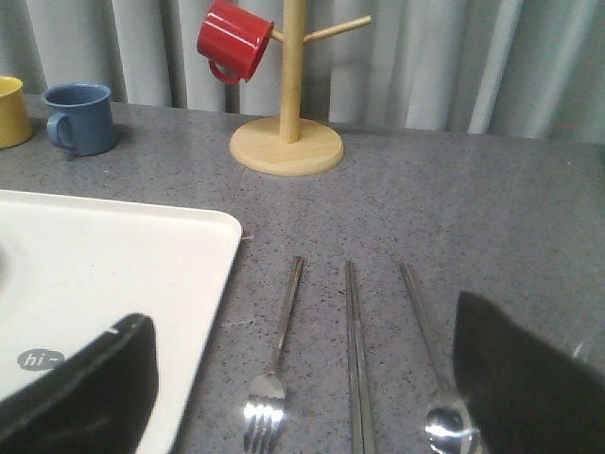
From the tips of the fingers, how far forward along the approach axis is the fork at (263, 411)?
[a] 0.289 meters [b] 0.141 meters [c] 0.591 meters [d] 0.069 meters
b

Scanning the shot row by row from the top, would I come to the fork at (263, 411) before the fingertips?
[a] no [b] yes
a

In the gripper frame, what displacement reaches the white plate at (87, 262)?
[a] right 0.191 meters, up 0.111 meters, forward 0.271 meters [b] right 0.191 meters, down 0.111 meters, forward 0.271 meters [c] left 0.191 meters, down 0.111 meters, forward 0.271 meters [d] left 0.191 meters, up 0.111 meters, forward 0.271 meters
c

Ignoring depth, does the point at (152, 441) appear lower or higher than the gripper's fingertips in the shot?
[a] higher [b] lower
b

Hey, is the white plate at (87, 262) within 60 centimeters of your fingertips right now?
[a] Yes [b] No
a

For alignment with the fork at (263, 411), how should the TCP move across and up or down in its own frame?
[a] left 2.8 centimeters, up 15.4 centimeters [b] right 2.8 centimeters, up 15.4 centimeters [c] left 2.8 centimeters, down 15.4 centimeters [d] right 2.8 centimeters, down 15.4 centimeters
c

